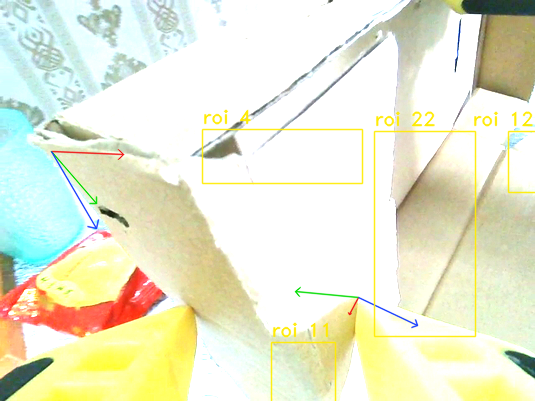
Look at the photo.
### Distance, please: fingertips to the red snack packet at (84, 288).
0.155 meters.

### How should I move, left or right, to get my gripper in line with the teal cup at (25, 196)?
Left.

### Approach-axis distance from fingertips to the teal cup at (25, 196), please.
0.119 meters.

